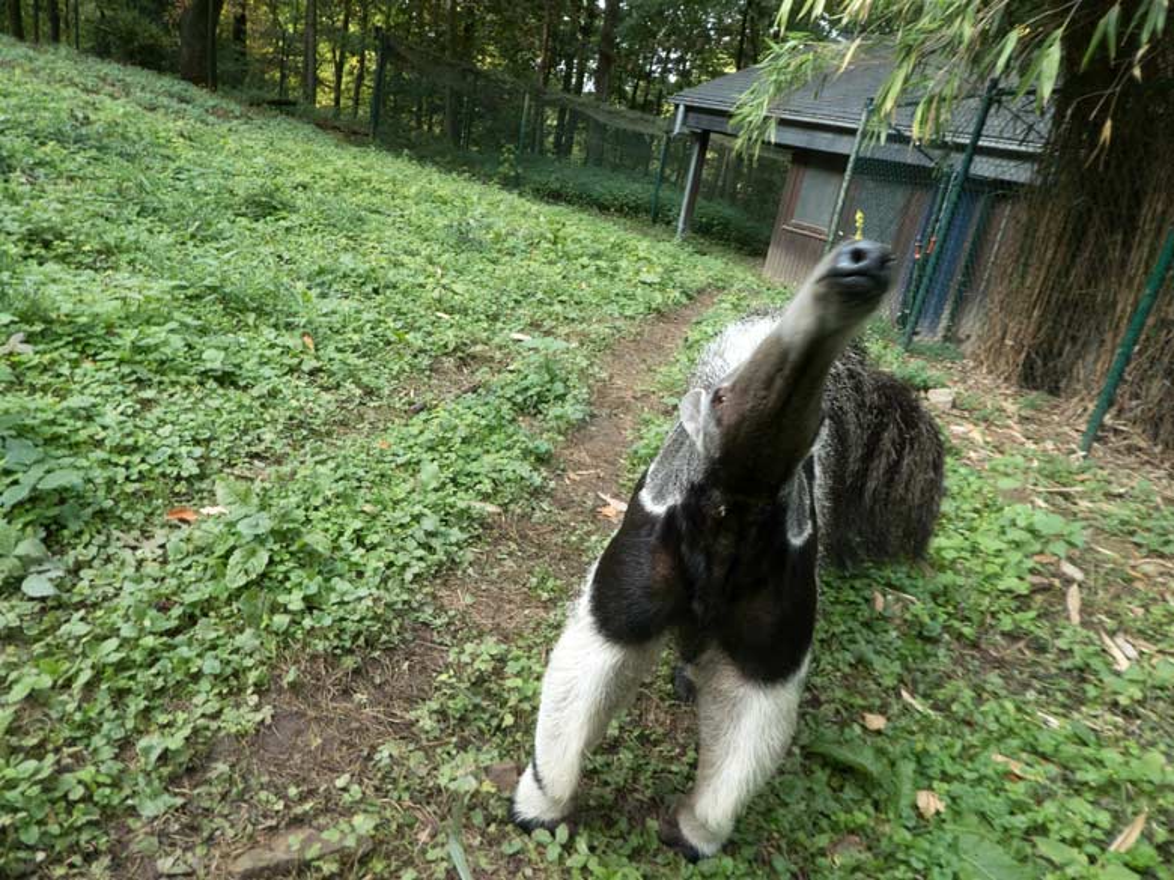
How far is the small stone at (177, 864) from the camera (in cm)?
181.4
